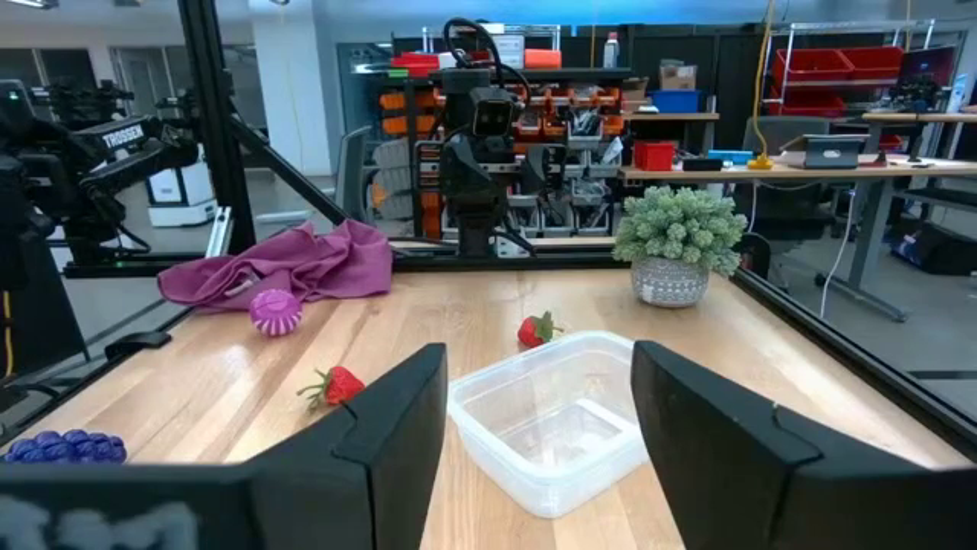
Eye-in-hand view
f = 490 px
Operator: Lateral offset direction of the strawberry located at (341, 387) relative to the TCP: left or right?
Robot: Going by the photo, left.
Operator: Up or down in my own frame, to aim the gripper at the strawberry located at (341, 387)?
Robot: The gripper should go down.
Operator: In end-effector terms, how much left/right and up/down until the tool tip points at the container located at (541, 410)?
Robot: 1.2 in to the right and 7.6 in down.
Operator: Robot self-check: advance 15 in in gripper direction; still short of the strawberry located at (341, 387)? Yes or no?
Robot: no
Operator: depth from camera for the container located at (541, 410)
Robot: Roughly 16.2 in.
